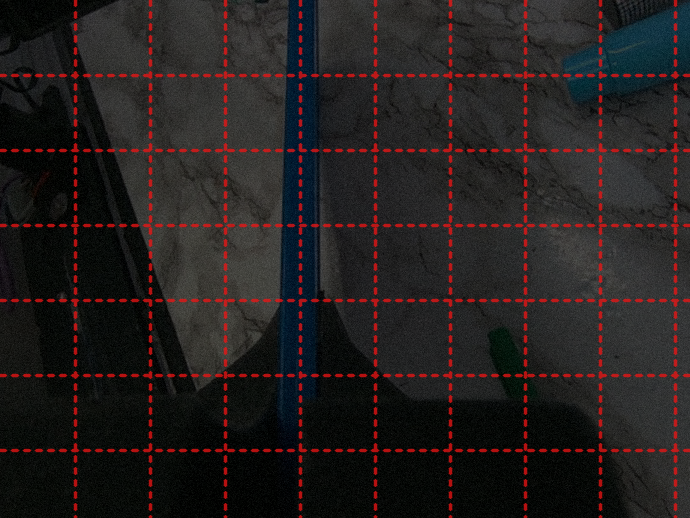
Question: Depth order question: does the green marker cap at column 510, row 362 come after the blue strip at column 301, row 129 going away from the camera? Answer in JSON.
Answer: {"answer": true}

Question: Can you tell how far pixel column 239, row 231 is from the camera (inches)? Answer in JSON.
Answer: {"answer_in": 14.7}

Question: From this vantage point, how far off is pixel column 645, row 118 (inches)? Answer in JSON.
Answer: {"answer_in": 9.9}

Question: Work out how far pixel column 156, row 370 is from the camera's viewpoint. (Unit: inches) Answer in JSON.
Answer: {"answer_in": 15.0}

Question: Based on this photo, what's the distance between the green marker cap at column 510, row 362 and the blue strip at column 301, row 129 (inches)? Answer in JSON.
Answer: {"answer_in": 7.7}

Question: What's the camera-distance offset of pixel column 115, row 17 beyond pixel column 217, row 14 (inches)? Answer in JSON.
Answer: {"answer_in": 4.0}

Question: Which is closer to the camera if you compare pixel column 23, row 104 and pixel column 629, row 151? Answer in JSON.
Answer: {"answer": "pixel column 629, row 151"}

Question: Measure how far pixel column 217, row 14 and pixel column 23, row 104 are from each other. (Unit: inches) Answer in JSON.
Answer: {"answer_in": 12.5}

